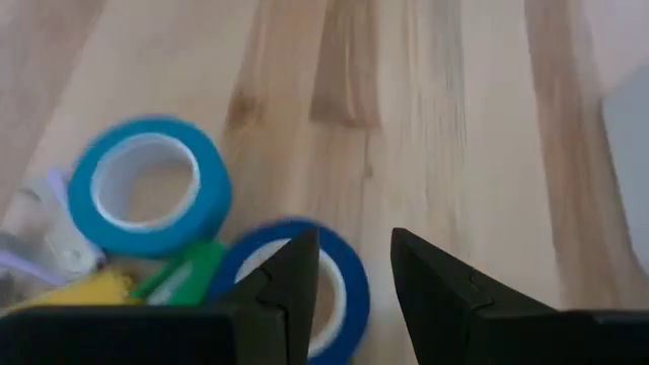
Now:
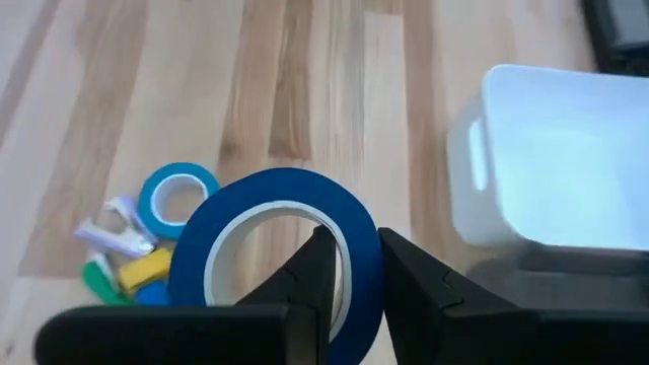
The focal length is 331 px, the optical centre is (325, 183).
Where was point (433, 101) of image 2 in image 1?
[572, 54]
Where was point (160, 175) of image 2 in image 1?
[117, 135]
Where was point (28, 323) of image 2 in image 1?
out of view
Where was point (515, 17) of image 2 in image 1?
out of view
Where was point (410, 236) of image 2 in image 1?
[556, 273]
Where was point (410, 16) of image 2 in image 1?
out of view
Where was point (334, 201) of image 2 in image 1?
moved
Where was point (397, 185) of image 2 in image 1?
[525, 180]
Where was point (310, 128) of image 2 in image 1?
[379, 81]
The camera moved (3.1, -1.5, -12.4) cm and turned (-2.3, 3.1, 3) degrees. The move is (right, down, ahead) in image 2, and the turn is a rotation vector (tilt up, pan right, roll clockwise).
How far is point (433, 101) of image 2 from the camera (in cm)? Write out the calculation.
In image 1: (572, 54)
Lens distortion: small
With the camera's turn undone = (572, 54) rotated by (2.3, -3.1, -3) degrees = (542, 31)
Disparity in x = 542 - 433 = 109 px
Pixels from centre = 542 - 325 = 217 px
Depth = (focal length * move right - pixels from centre * move ahead) / disparity = (331 * 3.1 - 217 * (-12.4)) / 109 = (1026.1 - (-2690.8)) / 109 = 3716.9 / 109 = 34.1 cm
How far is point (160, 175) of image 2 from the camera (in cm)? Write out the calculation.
In image 1: (117, 135)
Lens distortion: small
With the camera's turn undone = (117, 135) rotated by (2.3, -3.1, -3) degrees = (87, 131)
Disparity in x = 87 - 160 = -73 px
Pixels from centre = 87 - 325 = -238 px
Depth = (focal length * move right - pixels from centre * move ahead) / disparity = (331 * 3.1 - (-238) * (-12.4)) / (-73) = (1026.1 - 2951.2) / (-73) = -1925.1 / (-73) = 26.4 cm
